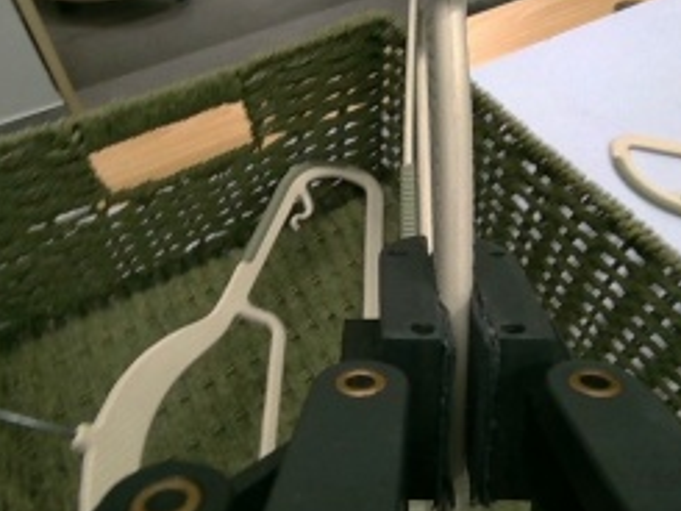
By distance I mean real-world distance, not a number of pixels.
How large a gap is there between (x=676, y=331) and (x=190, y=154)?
350 millimetres

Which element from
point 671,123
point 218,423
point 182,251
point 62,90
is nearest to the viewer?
point 218,423

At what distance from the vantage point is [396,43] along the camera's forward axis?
1.077 feet

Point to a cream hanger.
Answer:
(451, 98)

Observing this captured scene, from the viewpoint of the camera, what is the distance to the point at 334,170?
1.234 ft

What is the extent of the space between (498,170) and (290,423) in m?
0.16

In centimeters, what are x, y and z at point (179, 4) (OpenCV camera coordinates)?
(-47.2, -74.1, 180.0)

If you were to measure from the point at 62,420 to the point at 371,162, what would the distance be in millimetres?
232

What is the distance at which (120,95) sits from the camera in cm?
151.6

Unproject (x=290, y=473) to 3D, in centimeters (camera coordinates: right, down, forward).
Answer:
(-0.5, 2.1, 5.8)

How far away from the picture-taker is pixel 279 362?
31.8cm

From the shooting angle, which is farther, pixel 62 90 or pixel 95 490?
pixel 62 90

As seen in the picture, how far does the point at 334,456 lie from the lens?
6.0 cm

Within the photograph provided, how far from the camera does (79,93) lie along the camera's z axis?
1535 millimetres

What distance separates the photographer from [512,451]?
7.8 centimetres

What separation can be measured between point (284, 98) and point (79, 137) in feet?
0.35

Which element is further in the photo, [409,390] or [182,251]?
[182,251]

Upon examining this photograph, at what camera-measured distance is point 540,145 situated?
0.26m
